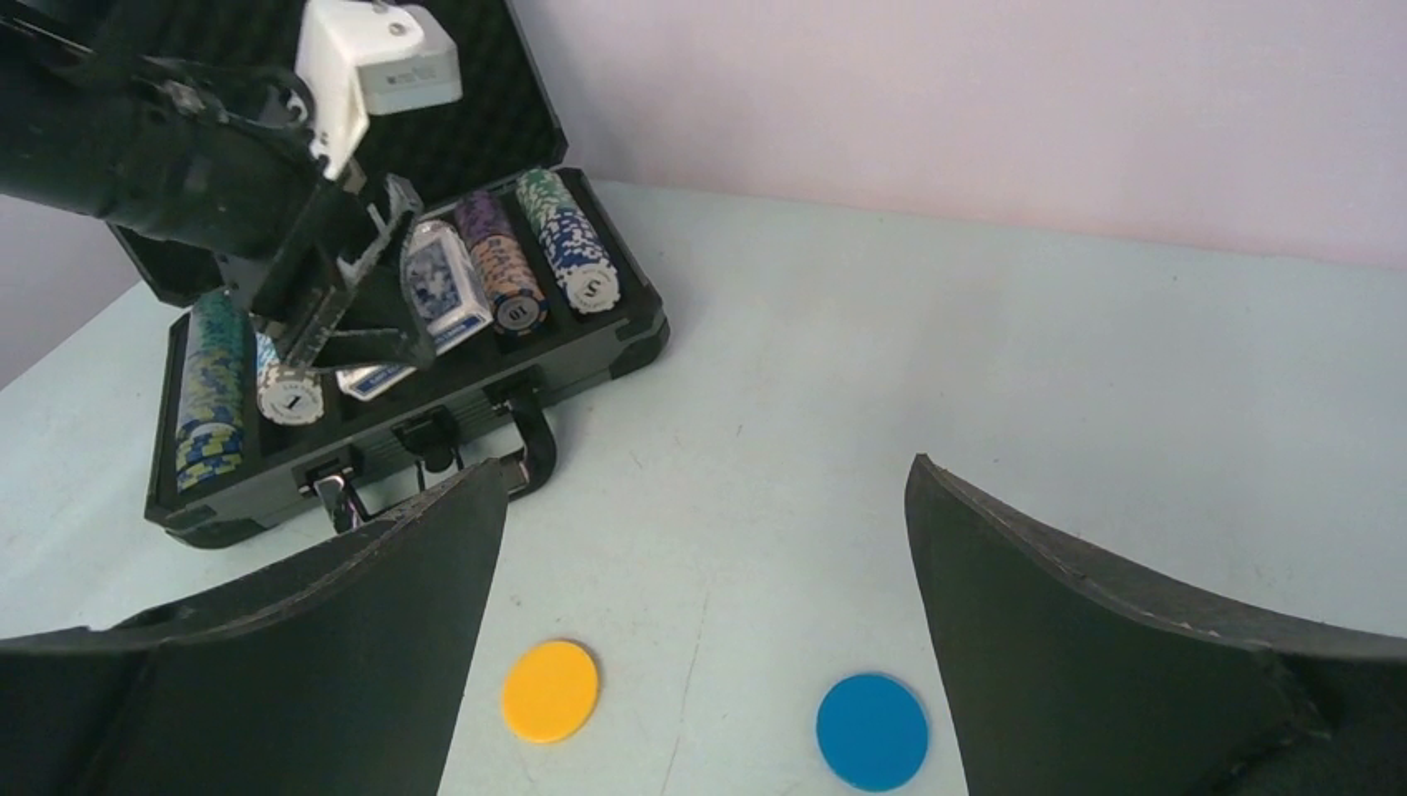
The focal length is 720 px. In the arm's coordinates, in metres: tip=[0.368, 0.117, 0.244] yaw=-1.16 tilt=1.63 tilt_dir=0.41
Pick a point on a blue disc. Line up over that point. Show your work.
Blue disc: pixel (871, 730)
Where the gripper would land: (791, 778)
Gap right in the picture ≈ 0.038 m
Gap up in the picture ≈ 0.018 m
Picture right, in the arm's axes = (cos(yaw), sin(yaw)) = (cos(-1.16), sin(-1.16)) = (0.399, -0.917)
Picture up, in the arm's axes = (-sin(yaw), cos(yaw)) = (0.917, 0.399)
Move = gap right × picture right + gap up × picture up = 0.038 × (0.399, -0.917) + 0.018 × (0.917, 0.399) = (0.032, -0.028) m
Goal = tip + move = (0.368, 0.117) + (0.032, -0.028) = (0.400, 0.089) m
Distance to move = √(0.032² + (-0.028)²) = 0.043 m
Lined up before moving (within 0.02 m)? 0.043 ≥ 0.02, so no
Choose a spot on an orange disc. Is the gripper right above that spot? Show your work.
Orange disc: pixel (551, 690)
Where the gripper would land: (791, 778)
Gap right in the picture ≈ -0.118 m
Gap up in the picture ≈ 0.044 m
Picture right, in the arm's axes = (cos(yaw), sin(yaw)) = (cos(-1.16), sin(-1.16)) = (0.399, -0.917)
Picture up, in the arm's axes = (-sin(yaw), cos(yaw)) = (0.917, 0.399)
Move = gap right × picture right + gap up × picture up = -0.118 × (0.399, -0.917) + 0.044 × (0.917, 0.399) = (-0.007, 0.126) m
Goal = tip + move = (0.368, 0.117) + (-0.007, 0.126) = (0.361, 0.243) m
Distance to move = √((-0.007)² + 0.126²) = 0.126 m
Lined up (within 0.02 m)? 0.126 ≥ 0.02, so no
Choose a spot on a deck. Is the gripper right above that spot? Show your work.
Deck: pixel (440, 274)
Where the gripper would land: (791, 778)
Gap right in the picture ≈ -0.175 m
Gap up in the picture ≈ 0.243 m
Picture right, in the arm's axes = (cos(yaw), sin(yaw)) = (cos(-1.16), sin(-1.16)) = (0.399, -0.917)
Picture up, in the arm's axes = (-sin(yaw), cos(yaw)) = (0.917, 0.399)
Move = gap right × picture right + gap up × picture up = -0.175 × (0.399, -0.917) + 0.243 × (0.917, 0.399) = (0.153, 0.257) m
Goal = tip + move = (0.368, 0.117) + (0.153, 0.257) = (0.521, 0.374) m
Distance to move = √(0.153² + 0.257²) = 0.299 m
Lined up (within 0.02 m)? 0.299 ≥ 0.02, so no
